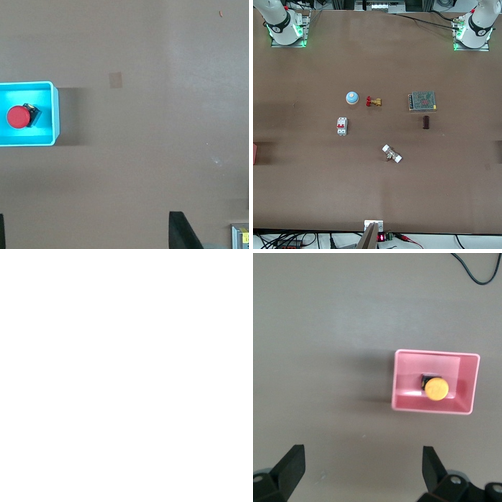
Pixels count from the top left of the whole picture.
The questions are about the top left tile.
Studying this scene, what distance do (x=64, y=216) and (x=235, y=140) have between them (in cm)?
35.7

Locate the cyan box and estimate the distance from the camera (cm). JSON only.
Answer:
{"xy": [55, 111], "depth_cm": 47.2}

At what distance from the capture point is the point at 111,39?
515 millimetres

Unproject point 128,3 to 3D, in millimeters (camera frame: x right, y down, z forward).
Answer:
(7, -225, 510)

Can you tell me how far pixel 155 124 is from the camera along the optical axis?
1.740ft

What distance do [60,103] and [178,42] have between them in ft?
0.815

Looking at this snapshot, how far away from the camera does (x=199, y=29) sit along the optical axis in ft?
1.698

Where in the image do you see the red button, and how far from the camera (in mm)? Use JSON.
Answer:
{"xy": [18, 117], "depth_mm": 443}

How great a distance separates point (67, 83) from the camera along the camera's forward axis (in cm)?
52.0

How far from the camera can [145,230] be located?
1.794ft

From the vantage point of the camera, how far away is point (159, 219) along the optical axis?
0.546 m

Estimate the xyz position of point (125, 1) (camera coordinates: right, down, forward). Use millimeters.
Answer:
(2, -228, 509)

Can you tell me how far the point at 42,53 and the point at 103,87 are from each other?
0.134 metres

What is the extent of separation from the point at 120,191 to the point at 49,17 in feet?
1.166

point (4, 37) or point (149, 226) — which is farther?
point (149, 226)

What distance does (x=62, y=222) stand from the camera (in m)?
0.541

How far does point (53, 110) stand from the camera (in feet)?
1.500
